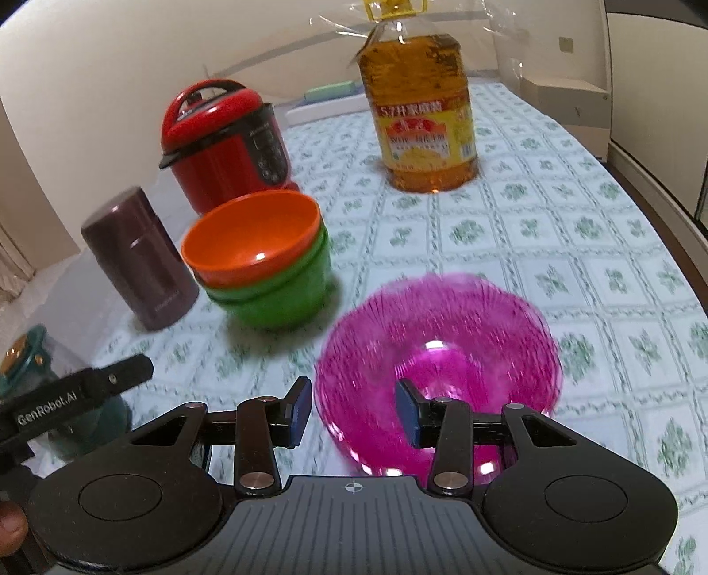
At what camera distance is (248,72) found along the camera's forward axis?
1499 mm

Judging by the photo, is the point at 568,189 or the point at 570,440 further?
the point at 568,189

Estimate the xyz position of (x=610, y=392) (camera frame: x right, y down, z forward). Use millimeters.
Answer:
(220, 74, 210)

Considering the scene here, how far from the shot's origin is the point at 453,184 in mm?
503

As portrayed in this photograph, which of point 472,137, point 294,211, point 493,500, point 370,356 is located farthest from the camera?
point 472,137

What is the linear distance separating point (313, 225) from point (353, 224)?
0.193m

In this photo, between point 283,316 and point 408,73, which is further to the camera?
point 408,73

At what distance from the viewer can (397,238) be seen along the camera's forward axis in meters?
0.436

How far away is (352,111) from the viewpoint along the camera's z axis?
3.381 ft

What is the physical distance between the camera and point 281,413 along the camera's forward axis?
0.092m

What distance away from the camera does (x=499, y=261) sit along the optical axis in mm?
355

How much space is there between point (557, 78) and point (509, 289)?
5.860 ft

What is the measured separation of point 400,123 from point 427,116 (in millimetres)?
44

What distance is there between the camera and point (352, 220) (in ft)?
1.616

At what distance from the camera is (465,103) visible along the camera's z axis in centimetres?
43.0

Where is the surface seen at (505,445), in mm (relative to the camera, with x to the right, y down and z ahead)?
(40, 36, 73)

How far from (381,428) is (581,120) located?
5.647ft

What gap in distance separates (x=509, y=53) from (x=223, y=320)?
1.796 metres

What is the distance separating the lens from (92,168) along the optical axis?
0.908 metres

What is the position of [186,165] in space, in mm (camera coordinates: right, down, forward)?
(-277, -236, 467)

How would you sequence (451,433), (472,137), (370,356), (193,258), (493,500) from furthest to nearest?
(472,137)
(193,258)
(370,356)
(451,433)
(493,500)

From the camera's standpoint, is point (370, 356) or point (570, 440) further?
point (370, 356)

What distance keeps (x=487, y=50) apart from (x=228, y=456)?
73.74 inches
